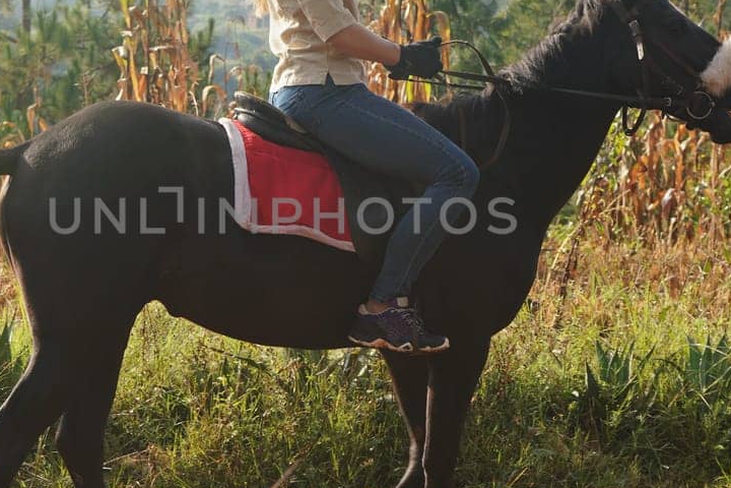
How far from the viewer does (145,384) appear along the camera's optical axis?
5.75 metres

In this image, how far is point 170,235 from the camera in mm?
4416

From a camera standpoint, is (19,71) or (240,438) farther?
(19,71)

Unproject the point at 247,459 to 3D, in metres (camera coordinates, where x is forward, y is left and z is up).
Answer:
(5.40, 0.49, -0.88)

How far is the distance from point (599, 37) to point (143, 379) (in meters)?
2.48

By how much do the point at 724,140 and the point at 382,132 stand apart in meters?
1.27

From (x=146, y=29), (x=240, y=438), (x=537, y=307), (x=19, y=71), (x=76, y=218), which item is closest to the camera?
(x=76, y=218)

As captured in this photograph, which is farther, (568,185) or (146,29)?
(146,29)

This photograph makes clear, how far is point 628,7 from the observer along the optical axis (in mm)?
4740

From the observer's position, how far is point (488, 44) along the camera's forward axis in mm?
32014

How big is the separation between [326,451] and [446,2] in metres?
30.2

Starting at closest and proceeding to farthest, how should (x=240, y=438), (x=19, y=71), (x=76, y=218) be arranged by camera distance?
(x=76, y=218)
(x=240, y=438)
(x=19, y=71)

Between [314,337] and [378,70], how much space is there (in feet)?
9.61

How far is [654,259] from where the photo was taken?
25.7 ft

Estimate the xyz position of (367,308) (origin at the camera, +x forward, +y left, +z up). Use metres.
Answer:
(4.52, 0.00, -0.22)

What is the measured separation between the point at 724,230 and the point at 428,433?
4334 millimetres

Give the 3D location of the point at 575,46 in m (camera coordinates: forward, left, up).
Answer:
(4.79, -0.76, 0.72)

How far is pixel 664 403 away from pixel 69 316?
2.92 meters

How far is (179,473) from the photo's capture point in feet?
17.5

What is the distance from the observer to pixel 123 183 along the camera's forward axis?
14.0ft

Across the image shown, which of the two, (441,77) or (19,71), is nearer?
(441,77)

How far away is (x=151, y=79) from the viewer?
8.32 metres

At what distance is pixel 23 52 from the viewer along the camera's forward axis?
3258 centimetres
